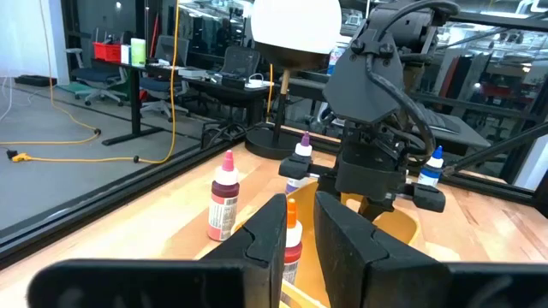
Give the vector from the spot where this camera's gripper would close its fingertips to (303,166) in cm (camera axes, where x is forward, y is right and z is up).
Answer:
(21.4, 2.1, 0.9)

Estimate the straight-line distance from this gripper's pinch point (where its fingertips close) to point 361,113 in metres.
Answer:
0.149

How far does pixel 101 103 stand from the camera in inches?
155.64

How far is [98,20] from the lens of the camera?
416.0 centimetres

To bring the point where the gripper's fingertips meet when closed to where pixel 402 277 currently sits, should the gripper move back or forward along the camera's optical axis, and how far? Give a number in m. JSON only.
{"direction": "back", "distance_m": 0.064}

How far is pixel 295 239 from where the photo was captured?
0.244 m

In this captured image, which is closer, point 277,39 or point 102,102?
point 277,39

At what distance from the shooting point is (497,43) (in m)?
2.957

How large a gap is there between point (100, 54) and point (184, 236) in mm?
2814

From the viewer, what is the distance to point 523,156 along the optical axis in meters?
3.115

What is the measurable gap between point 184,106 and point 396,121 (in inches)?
149.26

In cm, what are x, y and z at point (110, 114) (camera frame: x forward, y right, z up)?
(359.8, -217.8, 56.5)

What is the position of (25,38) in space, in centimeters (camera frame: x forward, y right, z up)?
(367.6, -336.3, 158.6)

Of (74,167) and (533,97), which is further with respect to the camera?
(533,97)

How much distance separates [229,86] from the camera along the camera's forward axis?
2.304 m

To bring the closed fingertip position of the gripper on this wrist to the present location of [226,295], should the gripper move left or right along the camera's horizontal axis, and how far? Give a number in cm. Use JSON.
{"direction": "left", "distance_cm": 1.7}

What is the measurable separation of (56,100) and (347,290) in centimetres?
486.9

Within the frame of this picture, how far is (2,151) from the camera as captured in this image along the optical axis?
2.275 meters

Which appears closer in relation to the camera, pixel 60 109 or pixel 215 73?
pixel 215 73

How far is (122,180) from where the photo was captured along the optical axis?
2168mm

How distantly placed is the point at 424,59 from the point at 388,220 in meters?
0.196

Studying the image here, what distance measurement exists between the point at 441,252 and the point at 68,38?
5626 mm

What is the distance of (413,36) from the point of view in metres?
0.265

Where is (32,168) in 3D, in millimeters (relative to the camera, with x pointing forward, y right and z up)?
(2127, -1897, -83)

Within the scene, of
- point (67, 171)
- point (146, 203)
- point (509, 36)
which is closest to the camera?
point (146, 203)

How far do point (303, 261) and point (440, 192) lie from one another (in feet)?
0.587

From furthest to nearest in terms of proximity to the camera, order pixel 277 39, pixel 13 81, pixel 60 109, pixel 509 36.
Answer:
pixel 13 81 > pixel 60 109 > pixel 509 36 > pixel 277 39
